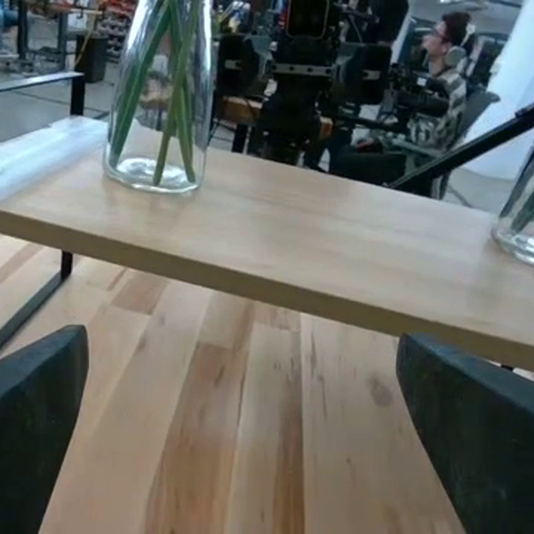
### would 10 in of forward travel leave the gripper short of the vase located at column 159, row 132
no

### how far left or right do the fingers have to go to be in line with the vase located at column 159, row 132
(in inches)
1.4 left

